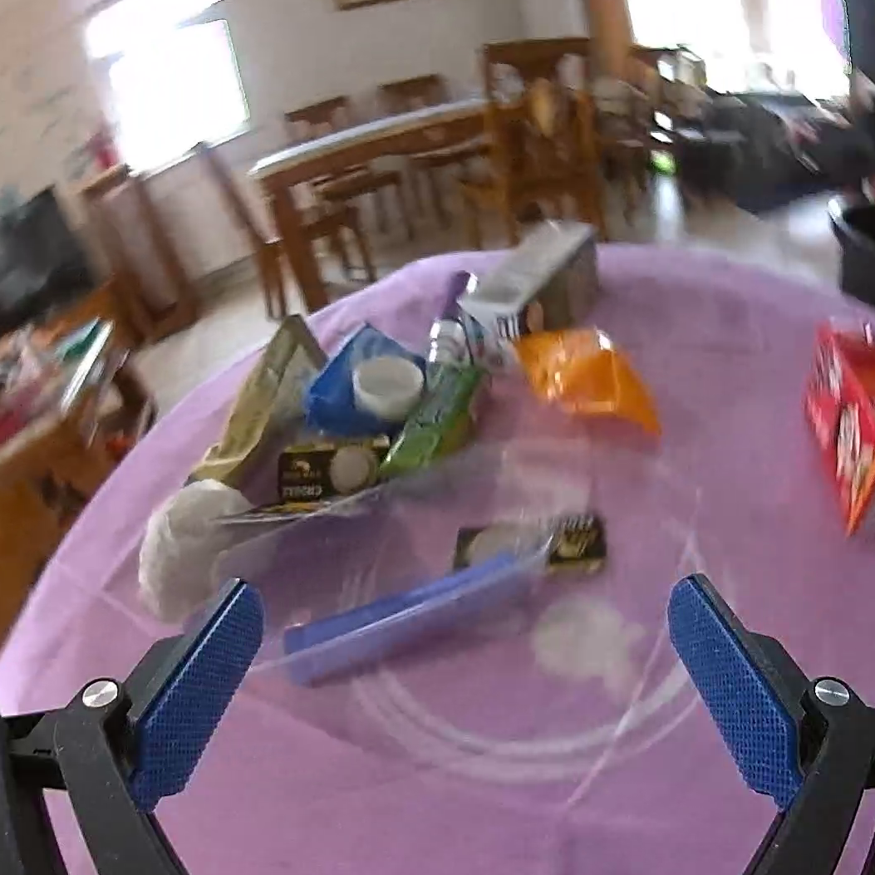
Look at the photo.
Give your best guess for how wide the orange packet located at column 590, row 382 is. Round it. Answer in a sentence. It's about 0.04 m across.
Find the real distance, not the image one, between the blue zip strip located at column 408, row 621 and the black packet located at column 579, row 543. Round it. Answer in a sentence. It comes to 0.07 m.
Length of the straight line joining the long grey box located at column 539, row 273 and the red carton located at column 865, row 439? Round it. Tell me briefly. Roughly 0.20 m in a straight line.
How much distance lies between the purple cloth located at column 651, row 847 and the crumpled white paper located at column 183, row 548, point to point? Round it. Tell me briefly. About 0.20 m apart.
